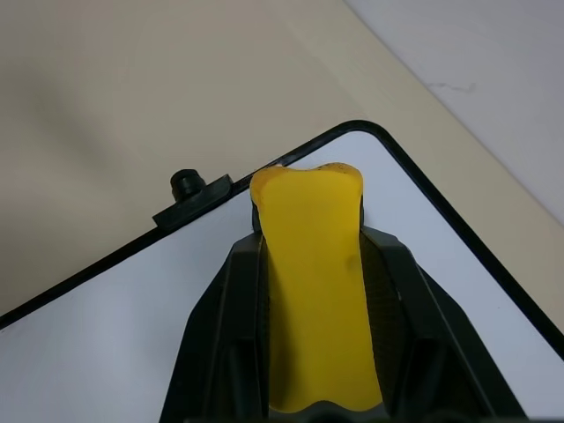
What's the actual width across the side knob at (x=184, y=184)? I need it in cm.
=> Approximately 1.2 centimeters.
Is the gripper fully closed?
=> No, its jaws are apart, around something.
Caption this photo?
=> Black gripper jaws flank a yellow object above a white surface with a black rim.
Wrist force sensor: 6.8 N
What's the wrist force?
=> 6.8 N
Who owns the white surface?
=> Can't tell from the photo.
